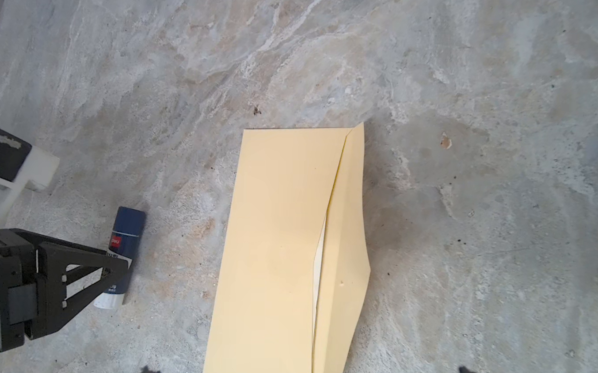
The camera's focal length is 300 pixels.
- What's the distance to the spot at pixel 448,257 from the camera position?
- About 20.5 cm
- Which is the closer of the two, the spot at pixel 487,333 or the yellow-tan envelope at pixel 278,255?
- The spot at pixel 487,333
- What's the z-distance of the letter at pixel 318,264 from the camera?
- About 24.0 cm
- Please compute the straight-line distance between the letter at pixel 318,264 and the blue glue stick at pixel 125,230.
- About 20.5 cm
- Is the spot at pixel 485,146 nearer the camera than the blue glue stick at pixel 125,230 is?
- Yep
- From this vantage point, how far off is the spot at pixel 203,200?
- About 30.5 cm
